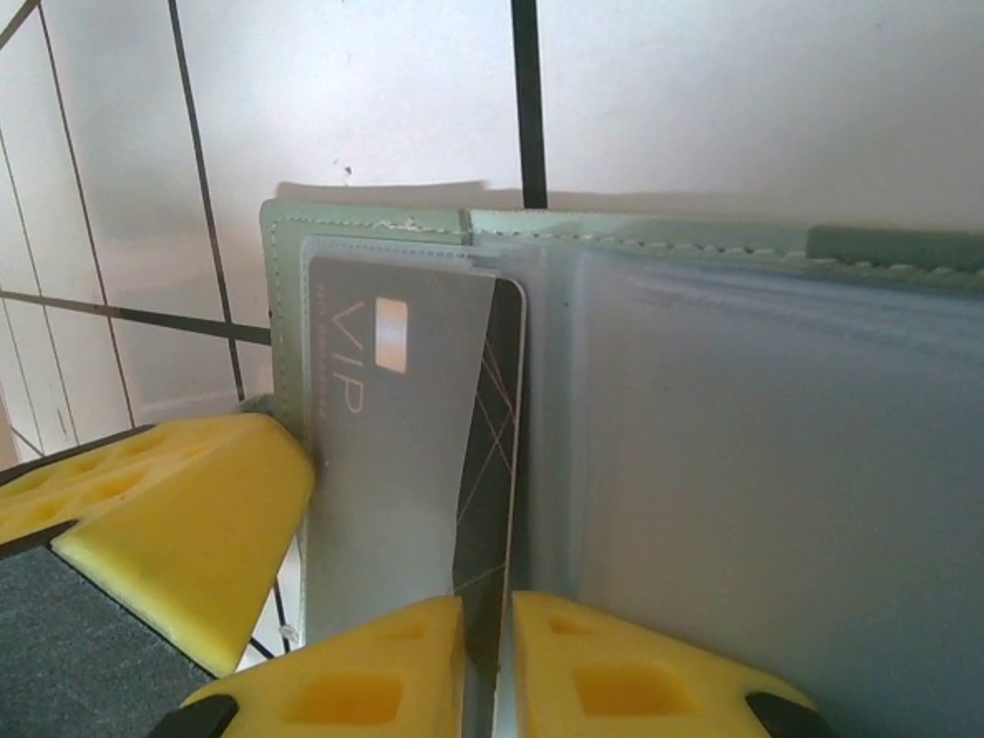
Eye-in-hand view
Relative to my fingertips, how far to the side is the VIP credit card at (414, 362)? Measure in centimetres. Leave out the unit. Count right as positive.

-1.1

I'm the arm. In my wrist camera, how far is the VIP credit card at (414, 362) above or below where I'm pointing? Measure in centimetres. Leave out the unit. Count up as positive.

3.0

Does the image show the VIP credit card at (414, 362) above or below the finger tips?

above

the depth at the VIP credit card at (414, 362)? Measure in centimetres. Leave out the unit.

10.1

